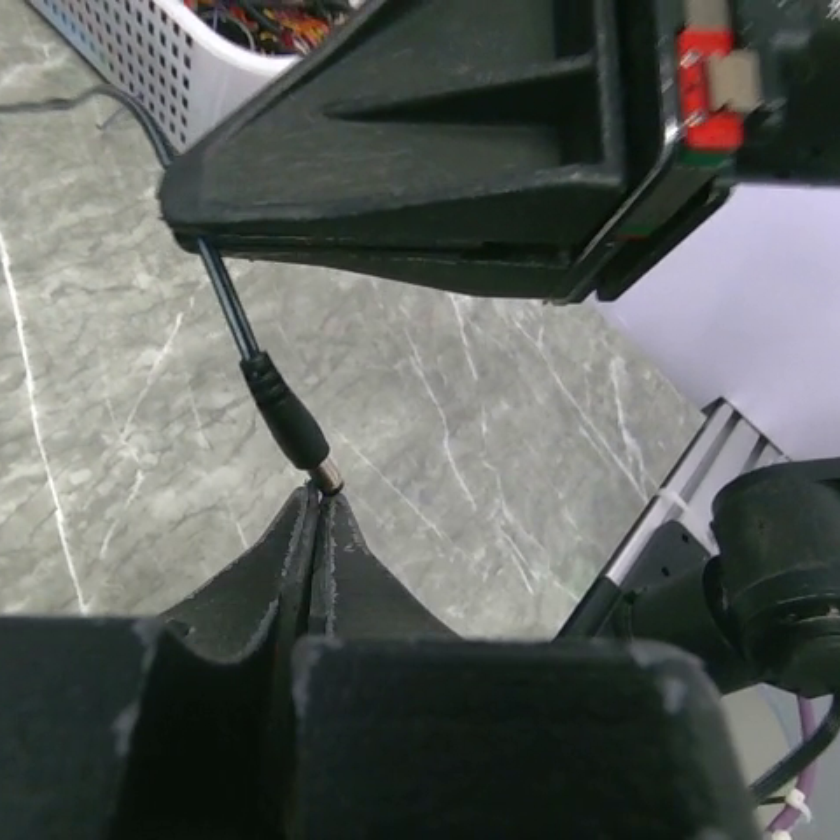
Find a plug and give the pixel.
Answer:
column 291, row 422
